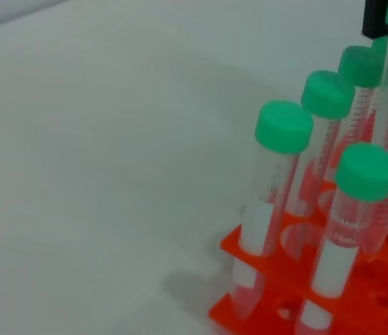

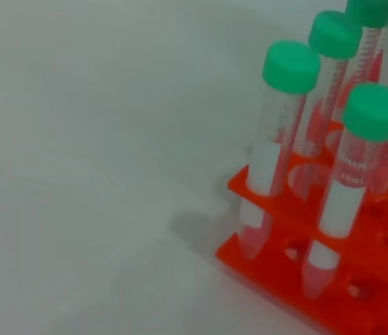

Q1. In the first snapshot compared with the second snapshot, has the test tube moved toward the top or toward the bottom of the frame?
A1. toward the bottom

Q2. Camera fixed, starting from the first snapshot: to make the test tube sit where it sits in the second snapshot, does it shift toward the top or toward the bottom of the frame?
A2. toward the top

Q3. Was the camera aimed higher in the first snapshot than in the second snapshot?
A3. yes

